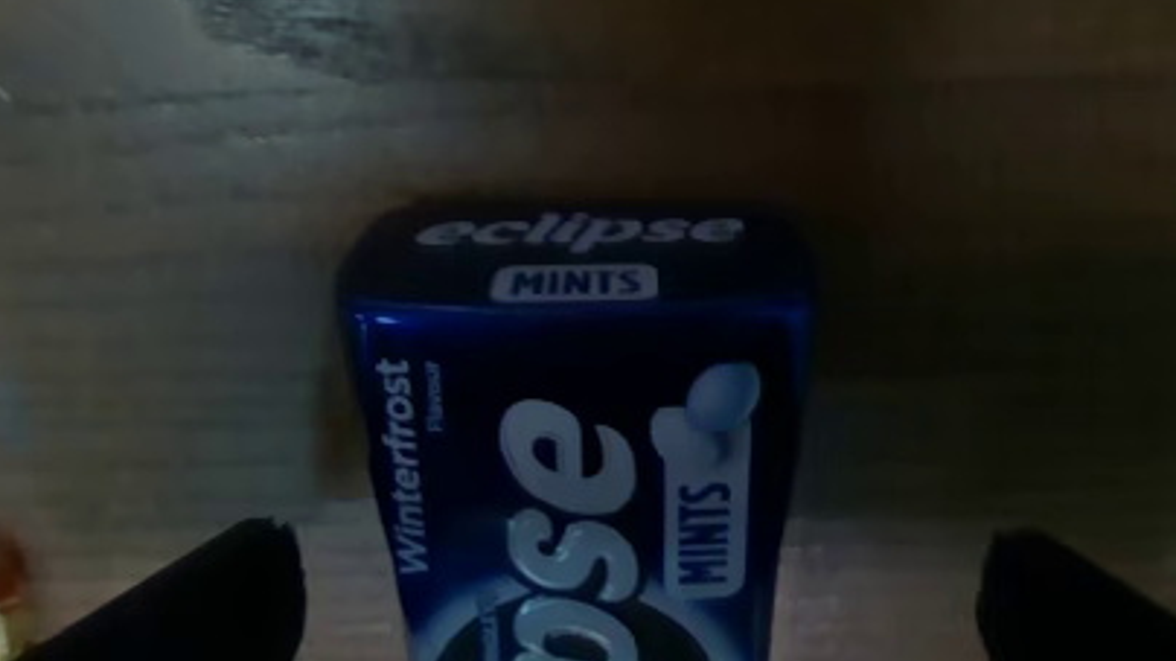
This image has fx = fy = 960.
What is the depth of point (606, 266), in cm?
7.8
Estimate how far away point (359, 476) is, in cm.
10.6
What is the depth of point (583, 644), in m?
0.084
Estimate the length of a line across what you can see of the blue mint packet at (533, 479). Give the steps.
Actual span ≈ 3.5 cm
Edge pixels: (374, 479), (790, 479)
Span in the image = 790 - 374 = 416 px
